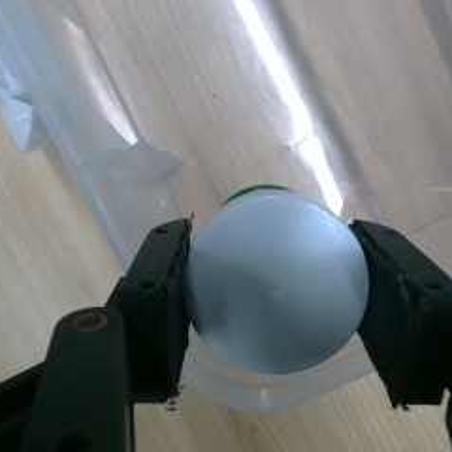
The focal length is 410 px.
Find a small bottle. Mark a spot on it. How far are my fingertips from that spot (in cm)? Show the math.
Where the fingertips would meet: at (267, 249), depth ≈ 11.2 cm
Small bottle: at (272, 279), depth ≈ 8.4 cm
Ahead = object depth - fingertip depth = 8.4 - 11.2 = -2.8 cm
Right of the fingertips ≈ -0.1 cm
Down from the fingertips ≈ 0.5 cm
Straight-line distance = √(ahead² + right² + down²) = √((-2.8)² + (-0.1)² + 0.5²) = 2.8 cm
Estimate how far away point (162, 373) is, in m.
0.07
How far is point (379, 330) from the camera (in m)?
0.08
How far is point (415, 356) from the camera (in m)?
0.07
